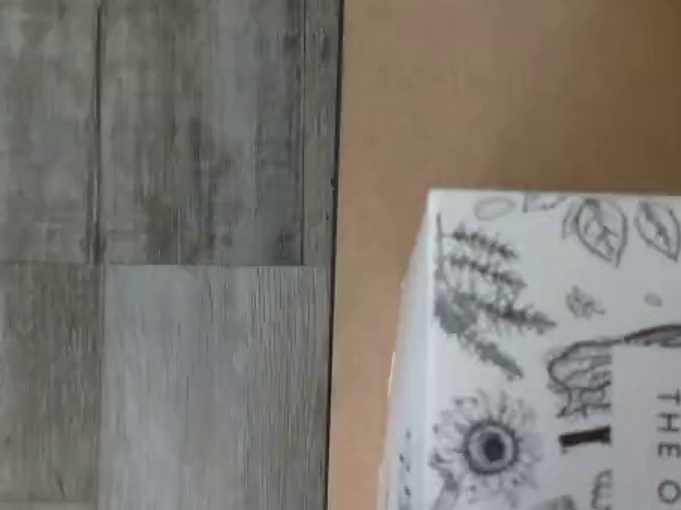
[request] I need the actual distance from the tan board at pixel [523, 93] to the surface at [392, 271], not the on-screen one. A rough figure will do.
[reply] 0.08 m.
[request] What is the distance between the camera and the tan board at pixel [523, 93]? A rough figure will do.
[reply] 0.31 m.
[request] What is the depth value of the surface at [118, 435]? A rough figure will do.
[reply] 0.37 m.
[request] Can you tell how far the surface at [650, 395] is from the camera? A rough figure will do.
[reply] 0.12 m.
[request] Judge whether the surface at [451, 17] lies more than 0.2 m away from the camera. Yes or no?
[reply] Yes.
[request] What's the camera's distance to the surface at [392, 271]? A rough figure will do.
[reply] 0.31 m.
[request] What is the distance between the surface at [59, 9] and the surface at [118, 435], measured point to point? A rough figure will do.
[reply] 0.18 m.
